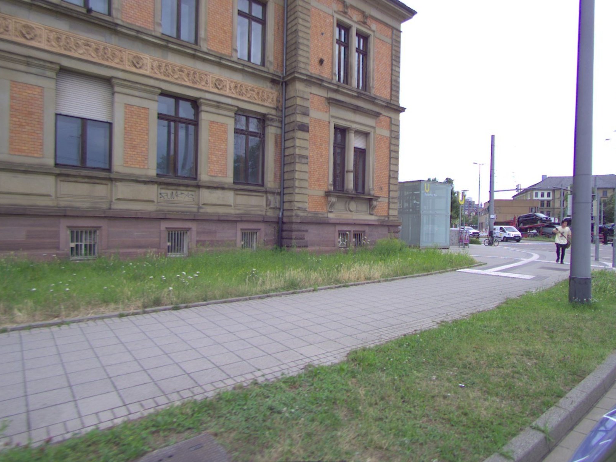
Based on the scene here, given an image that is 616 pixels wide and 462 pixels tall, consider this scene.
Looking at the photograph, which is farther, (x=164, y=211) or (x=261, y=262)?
(x=164, y=211)

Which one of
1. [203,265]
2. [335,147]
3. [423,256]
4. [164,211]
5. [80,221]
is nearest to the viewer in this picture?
[203,265]

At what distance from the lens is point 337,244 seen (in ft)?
50.1

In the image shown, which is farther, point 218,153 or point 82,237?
point 218,153

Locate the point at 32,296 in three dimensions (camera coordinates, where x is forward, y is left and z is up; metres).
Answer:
(5.76, 4.14, -0.95)

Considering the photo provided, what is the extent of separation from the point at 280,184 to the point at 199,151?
3.28 m

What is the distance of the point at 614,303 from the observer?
6.93 m

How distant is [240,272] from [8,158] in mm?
6545

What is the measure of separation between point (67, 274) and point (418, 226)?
19993 mm

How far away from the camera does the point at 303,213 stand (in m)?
14.2

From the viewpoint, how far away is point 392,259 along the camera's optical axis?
1202cm

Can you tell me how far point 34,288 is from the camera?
6.41 metres

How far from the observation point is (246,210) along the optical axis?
13.7m

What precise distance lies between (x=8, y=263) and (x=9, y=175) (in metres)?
3.16

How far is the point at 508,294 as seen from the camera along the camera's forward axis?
25.5ft

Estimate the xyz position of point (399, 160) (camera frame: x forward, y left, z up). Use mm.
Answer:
(17567, -4228, 3128)

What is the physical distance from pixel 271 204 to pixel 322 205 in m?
2.02

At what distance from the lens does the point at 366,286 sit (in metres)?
8.22

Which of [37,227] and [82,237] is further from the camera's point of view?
[82,237]

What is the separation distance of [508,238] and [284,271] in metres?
46.5

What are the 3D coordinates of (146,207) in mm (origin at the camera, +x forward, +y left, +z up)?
(11447, 4839, 684)

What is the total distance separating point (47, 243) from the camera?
9973 mm

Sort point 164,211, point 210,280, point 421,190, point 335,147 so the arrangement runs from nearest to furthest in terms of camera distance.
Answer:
point 210,280 → point 164,211 → point 335,147 → point 421,190
